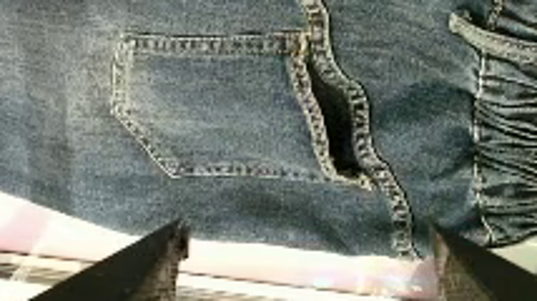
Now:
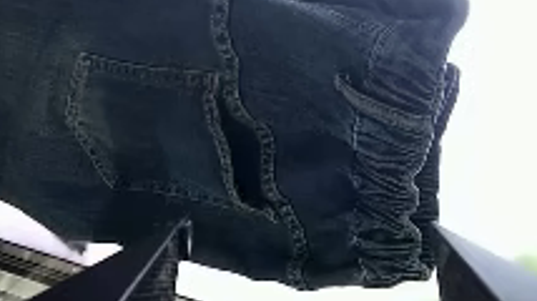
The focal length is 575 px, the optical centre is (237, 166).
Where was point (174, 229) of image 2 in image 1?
on the gripper
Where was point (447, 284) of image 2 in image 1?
on the gripper
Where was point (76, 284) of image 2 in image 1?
on the gripper
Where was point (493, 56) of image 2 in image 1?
out of view
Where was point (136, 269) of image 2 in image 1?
on the gripper
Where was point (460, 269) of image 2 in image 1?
on the gripper
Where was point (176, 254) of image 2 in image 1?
on the gripper
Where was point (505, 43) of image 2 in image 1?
out of view
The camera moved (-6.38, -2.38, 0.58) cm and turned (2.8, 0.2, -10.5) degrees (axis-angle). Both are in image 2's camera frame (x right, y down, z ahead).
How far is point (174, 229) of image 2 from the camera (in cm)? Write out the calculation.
In image 1: it moves with the camera, so can't triangulate
Estimated depth ≈ 16.0 cm
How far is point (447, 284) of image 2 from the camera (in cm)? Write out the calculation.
In image 1: it moves with the camera, so can't triangulate
Estimated depth ≈ 14.5 cm
